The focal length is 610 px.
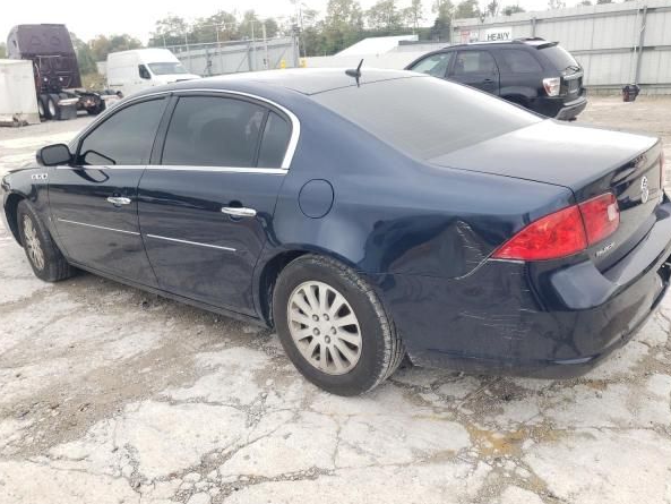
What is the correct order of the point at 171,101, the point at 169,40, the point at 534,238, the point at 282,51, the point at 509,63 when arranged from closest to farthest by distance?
the point at 534,238 < the point at 171,101 < the point at 509,63 < the point at 282,51 < the point at 169,40

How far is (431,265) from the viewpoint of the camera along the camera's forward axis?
2429 mm

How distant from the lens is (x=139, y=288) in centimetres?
394

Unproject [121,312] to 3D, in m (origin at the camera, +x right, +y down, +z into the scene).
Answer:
(-1.48, 0.41, 4.20)

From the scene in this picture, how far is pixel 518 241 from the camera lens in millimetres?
2232

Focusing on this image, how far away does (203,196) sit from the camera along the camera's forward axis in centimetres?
319

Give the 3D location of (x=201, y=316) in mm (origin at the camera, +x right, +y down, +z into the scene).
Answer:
(-888, 429, 4031)

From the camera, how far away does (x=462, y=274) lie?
2362mm

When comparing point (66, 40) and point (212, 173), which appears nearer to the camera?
point (212, 173)

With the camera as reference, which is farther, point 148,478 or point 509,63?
point 509,63

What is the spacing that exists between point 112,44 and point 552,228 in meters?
75.2

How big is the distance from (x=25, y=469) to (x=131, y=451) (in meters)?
0.44

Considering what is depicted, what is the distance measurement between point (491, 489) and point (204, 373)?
1.67 metres

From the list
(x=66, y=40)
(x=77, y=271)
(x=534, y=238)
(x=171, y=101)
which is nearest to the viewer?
(x=534, y=238)

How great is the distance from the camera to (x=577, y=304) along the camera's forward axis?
2239 millimetres

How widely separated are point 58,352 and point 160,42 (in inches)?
2085

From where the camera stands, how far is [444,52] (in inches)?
404

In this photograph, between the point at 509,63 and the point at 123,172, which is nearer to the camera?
the point at 123,172

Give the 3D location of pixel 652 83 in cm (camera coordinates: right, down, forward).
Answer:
(900, -479, 1711)

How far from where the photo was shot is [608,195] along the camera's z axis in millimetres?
2418

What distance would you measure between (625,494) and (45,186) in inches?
159

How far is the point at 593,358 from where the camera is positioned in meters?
2.34

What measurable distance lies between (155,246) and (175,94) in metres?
0.90
